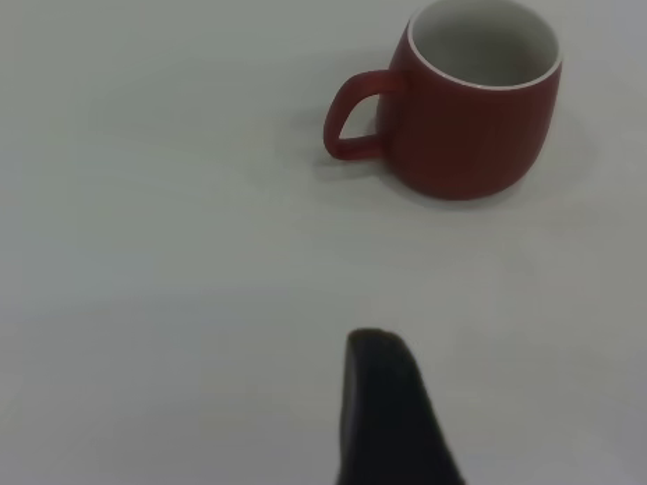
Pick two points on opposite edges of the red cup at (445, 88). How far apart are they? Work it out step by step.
True span ≈ 8.9 cm
Endpoints: (390, 66), (546, 128)
Span in the image = √((546 - 390)² + (128 - 66)²) = 168 px
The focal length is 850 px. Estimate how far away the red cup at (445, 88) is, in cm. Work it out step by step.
Depth = focal length · true span / span in the image = 850 · 8.9 / 168 = 45.0 cm
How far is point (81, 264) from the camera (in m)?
0.47
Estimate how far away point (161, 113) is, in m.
0.54
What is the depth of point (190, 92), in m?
0.55
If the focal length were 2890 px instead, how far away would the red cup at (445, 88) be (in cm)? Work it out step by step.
Depth = focal length · true span / span in the image = 2890 · 8.9 / 168 = 153.1 cm
